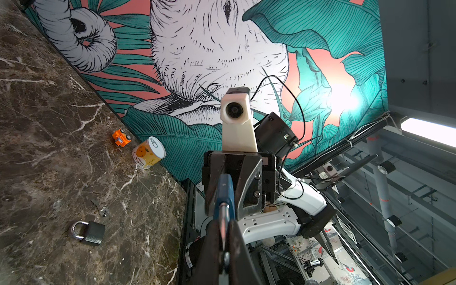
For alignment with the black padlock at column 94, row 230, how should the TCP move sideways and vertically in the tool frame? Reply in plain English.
Needs 0.220m left and 0.170m down to point at the black padlock at column 94, row 230.
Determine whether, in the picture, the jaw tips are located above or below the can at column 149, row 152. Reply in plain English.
In the picture, the jaw tips are below the can at column 149, row 152.
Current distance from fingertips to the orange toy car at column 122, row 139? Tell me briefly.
Something like 0.449m.
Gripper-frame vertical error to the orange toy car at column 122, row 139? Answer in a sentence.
The up/down move of the end effector in its own frame that lines it up with the orange toy car at column 122, row 139 is 0.115m down.
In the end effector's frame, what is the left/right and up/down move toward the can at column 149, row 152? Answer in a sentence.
The sideways and vertical offset from the gripper's axis to the can at column 149, row 152 is 0.212m left and 0.162m down.
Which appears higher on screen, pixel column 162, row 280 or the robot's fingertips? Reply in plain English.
In the photo, the robot's fingertips appear higher than pixel column 162, row 280.
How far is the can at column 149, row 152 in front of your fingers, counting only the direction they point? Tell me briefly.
Around 0.345m to go.
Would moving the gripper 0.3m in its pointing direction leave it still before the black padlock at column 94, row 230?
no
